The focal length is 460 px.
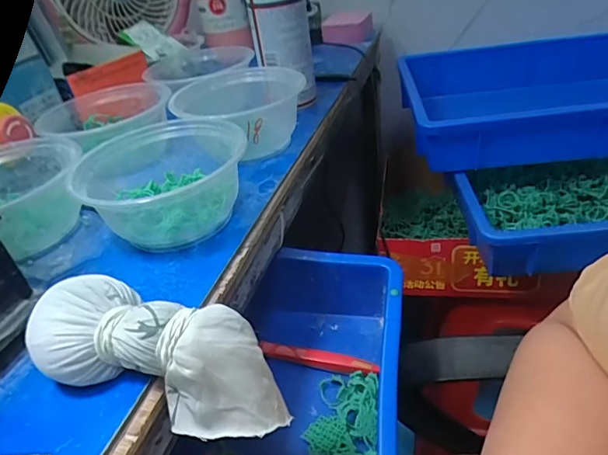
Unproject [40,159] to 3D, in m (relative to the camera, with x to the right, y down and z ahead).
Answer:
(-0.243, -0.063, 0.424)

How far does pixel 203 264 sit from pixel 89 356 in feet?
0.361

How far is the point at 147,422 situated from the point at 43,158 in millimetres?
291

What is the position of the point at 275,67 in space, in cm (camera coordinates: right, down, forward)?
(-3.1, -17.6, 50.5)

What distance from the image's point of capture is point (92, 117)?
51.0 centimetres

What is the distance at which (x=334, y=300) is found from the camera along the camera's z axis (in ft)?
1.484

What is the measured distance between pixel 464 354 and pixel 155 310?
289 millimetres

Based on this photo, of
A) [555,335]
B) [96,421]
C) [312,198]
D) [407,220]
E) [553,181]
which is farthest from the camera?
[312,198]

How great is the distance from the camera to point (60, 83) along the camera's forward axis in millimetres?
515

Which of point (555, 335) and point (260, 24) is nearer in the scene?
point (555, 335)

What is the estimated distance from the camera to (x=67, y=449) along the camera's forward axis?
23.0 centimetres

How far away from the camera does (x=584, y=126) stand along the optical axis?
54.0cm

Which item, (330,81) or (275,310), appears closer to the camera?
(275,310)

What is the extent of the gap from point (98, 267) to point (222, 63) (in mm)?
369

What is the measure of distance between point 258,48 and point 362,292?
0.987 ft

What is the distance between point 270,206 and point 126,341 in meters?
0.188

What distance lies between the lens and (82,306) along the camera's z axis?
251 millimetres

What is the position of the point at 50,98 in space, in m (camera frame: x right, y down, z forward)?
(-0.269, -0.136, 0.487)

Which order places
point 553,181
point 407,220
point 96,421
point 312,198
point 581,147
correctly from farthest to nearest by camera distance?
point 312,198 > point 407,220 > point 553,181 > point 581,147 > point 96,421

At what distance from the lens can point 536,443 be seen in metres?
0.223

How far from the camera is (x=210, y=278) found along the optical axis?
0.324 m

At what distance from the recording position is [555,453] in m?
0.216

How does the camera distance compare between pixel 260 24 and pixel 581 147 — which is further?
pixel 581 147
